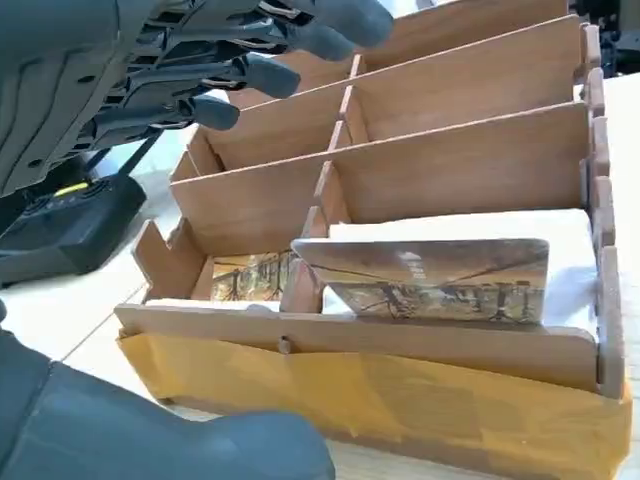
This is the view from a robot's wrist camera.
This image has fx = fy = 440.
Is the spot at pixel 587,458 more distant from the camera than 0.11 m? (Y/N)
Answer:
Y
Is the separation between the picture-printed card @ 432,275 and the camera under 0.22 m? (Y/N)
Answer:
Y
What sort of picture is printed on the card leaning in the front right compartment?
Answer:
An outdoor scene with trees
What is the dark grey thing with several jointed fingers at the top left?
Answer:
It is a robotic hand.
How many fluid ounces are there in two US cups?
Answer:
There are 16 US fluid ounces in two US cups.
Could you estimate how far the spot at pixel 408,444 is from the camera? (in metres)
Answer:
0.167
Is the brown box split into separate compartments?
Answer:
Yes, the brown box is split into several compartments by upright dividers.
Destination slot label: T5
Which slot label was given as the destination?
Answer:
The destination slot label is T5.
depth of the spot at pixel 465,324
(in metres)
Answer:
0.126
